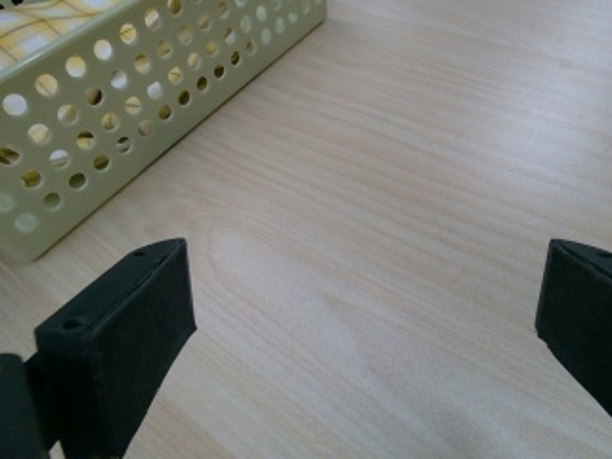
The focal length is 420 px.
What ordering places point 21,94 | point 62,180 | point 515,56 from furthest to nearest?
point 515,56 → point 62,180 → point 21,94

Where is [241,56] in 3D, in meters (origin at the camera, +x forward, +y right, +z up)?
(0.264, -0.040, 0.109)

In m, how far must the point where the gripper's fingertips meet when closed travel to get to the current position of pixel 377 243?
0.083

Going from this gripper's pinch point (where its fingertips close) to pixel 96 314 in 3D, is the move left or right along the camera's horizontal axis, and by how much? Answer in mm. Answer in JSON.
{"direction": "left", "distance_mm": 42}

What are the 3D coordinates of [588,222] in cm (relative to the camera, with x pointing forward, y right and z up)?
(18.3, 13.0, 0.3)

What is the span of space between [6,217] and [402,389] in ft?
0.605

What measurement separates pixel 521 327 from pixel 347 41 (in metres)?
0.232

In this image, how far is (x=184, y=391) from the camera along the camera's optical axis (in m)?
0.164

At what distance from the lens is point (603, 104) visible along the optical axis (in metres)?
0.228

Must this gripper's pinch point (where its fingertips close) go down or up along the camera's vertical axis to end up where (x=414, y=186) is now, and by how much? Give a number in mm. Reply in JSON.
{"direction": "up", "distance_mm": 28}

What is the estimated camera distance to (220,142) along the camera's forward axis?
0.250 m

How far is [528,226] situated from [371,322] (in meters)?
0.087

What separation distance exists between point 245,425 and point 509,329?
0.107 meters

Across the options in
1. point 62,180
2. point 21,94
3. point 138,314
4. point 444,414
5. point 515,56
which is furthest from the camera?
point 515,56

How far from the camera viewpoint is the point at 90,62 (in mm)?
189

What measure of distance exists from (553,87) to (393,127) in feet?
0.336

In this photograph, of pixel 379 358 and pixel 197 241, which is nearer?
pixel 379 358

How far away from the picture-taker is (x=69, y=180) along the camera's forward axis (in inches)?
8.57

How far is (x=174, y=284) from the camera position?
7.7 centimetres

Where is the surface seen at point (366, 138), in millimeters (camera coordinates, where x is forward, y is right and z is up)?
(236, 35, 52)

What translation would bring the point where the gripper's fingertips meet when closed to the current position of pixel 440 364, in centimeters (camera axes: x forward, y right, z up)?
(4.4, 3.7, -4.5)

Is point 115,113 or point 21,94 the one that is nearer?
point 21,94

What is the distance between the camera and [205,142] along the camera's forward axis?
0.252 metres

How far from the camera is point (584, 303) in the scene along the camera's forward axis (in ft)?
0.240

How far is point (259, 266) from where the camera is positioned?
19.4 cm

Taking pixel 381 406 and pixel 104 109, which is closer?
pixel 381 406

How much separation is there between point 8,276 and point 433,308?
20.4cm
